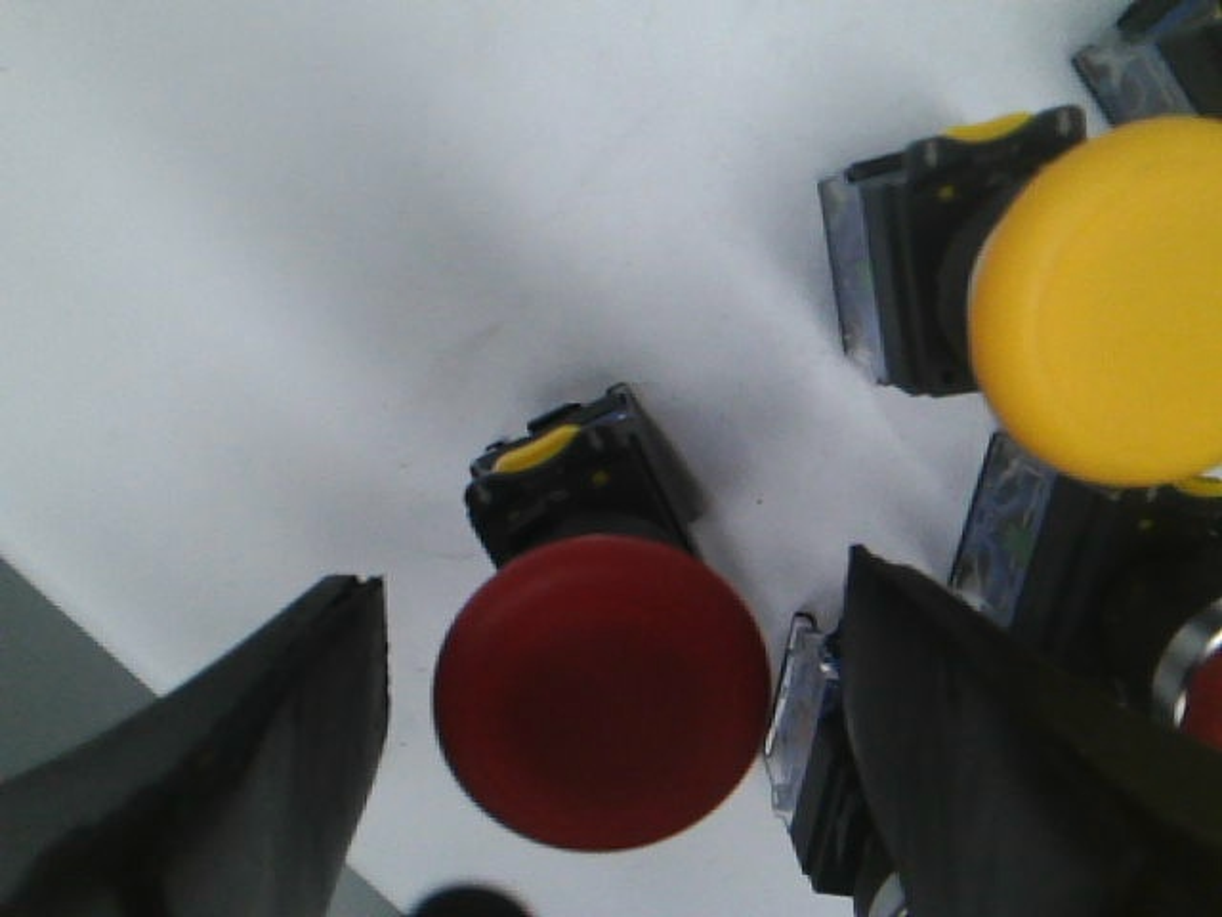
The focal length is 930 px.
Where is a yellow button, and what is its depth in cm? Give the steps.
Pixel: (1096, 291)
Opposite edges: (1095, 140), (1095, 482)
Span in pixels = 482 − 140 = 342 px
Physical span ≈ 3.6 cm
Depth = focal length × physical span / span in pixels = 930 × 3.6 / 342 = 9.8 cm
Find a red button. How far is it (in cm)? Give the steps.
Pixel: (600, 688)
Opposite edges: (434, 692), (768, 692)
Span in pixels = 768 − 434 = 334 px
Physical span ≈ 3.8 cm
Depth = focal length × physical span / span in pixels = 930 × 3.8 / 334 = 10.6 cm
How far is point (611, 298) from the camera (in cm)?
17.0
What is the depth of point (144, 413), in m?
0.171
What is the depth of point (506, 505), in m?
0.150
